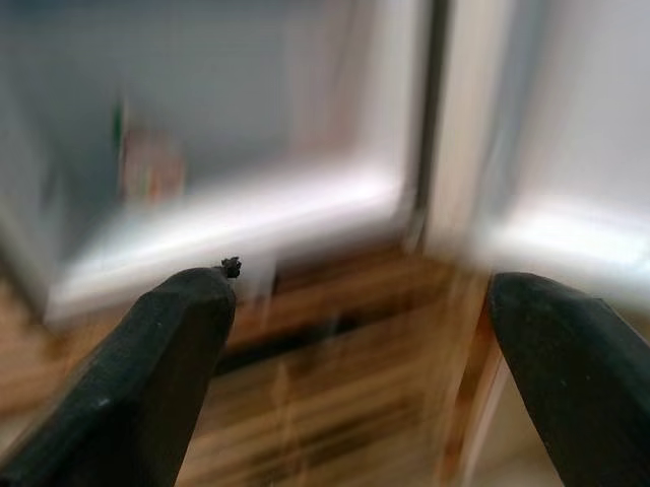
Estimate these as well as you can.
Identify whichever of point 217,300 and point 540,258 lies farther from the camera.
point 540,258
Identify whichever of point 320,69 and point 130,258 lies farther from the camera.
point 320,69
Estimate the camera's range to point 127,107. Give it in centimetres.
41.5
Compute the depth of point 272,263 in camera coordinates. Give it in centimetres.
39.1
Can you tell how far point 77,340 is from the camera? Give it in centimetres.
36.8
